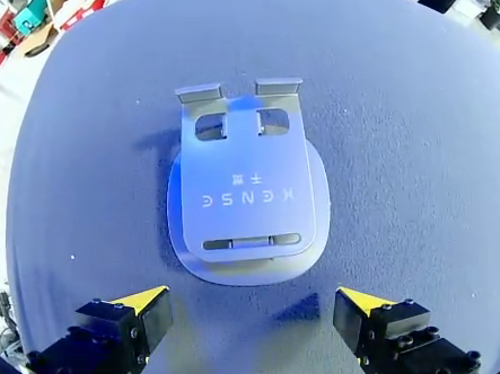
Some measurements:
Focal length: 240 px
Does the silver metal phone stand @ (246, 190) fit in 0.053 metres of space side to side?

Nope

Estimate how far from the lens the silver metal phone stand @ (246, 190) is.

10.2 centimetres

